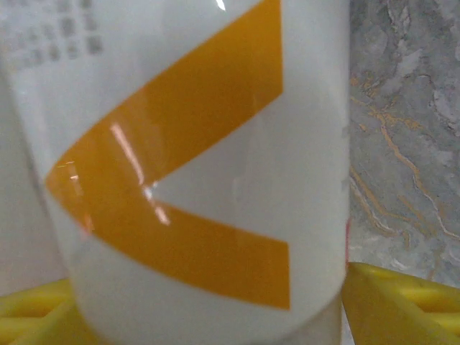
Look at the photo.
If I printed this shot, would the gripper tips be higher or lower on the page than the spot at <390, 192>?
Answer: Lower.
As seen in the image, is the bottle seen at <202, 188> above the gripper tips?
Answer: Yes.
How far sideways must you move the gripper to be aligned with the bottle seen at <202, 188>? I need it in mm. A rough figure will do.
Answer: Left by 6mm.
